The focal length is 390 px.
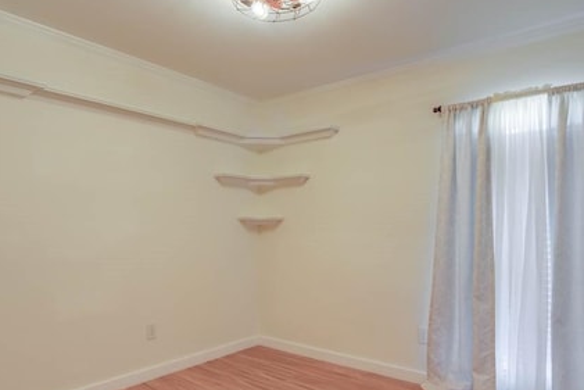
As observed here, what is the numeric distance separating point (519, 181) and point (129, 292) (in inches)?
111

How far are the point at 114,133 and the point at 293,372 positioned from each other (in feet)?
7.75

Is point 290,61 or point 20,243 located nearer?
point 20,243

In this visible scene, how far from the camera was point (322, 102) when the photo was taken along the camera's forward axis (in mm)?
3729

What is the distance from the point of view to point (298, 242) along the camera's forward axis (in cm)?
373

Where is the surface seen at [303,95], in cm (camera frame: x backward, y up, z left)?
(-386, 93, -9)

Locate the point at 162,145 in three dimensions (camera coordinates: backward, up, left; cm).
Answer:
(-321, 40, 107)

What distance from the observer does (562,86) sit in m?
2.55

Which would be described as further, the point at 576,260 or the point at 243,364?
the point at 243,364

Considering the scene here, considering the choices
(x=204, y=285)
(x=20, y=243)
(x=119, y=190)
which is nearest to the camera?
(x=20, y=243)

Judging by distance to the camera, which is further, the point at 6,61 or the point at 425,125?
the point at 425,125

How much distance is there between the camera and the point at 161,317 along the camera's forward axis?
305 centimetres

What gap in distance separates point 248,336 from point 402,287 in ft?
5.42

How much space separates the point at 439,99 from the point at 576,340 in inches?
71.3

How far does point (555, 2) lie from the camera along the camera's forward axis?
2.45 m

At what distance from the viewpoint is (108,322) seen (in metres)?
2.69

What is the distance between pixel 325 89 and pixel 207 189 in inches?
55.1

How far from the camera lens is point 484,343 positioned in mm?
2580

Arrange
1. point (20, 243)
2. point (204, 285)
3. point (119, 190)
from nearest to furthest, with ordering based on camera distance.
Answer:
point (20, 243)
point (119, 190)
point (204, 285)

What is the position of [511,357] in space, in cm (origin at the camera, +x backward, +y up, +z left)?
(-256, -105, -140)

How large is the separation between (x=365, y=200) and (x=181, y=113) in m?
1.72

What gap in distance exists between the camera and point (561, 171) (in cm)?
247

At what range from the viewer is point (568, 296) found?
7.82 ft
